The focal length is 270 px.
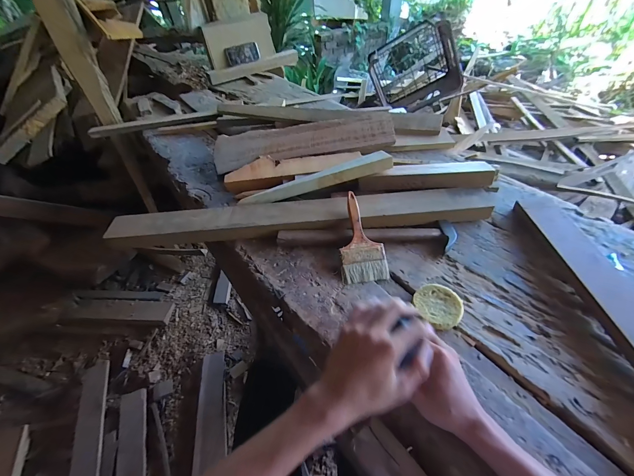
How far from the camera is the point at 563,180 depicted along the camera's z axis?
1.200m

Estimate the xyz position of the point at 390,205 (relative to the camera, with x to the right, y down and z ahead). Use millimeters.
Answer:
(154, -68, 579)

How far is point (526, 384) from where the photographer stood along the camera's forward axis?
38.9 centimetres

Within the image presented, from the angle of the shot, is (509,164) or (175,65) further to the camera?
(175,65)

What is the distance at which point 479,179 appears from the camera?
0.601 metres

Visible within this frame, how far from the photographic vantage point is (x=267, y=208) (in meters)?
0.621

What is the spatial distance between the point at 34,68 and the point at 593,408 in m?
1.829

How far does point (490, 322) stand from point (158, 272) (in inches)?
57.90

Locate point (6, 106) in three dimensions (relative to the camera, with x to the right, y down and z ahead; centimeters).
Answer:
(-117.4, -49.5, 103.7)

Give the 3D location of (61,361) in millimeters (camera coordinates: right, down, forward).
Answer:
(-1083, 522, 1163)

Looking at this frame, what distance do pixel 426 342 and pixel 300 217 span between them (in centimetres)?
34.8

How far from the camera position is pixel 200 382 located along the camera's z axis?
1071 mm

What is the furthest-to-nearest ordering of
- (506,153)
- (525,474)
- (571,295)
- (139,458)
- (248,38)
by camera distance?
1. (506,153)
2. (248,38)
3. (139,458)
4. (571,295)
5. (525,474)

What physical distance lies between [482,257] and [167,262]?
55.76 inches

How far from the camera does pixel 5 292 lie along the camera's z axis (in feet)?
4.008

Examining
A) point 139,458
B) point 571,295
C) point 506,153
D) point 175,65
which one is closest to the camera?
point 571,295

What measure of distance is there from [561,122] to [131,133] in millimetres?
2111

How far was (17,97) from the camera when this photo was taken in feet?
3.407

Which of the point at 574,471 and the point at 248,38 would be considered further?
the point at 248,38

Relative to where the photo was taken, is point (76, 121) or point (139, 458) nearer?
point (139, 458)

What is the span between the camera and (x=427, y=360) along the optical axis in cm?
32.3

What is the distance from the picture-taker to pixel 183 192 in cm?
75.0

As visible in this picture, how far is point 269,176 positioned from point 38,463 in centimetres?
123.6
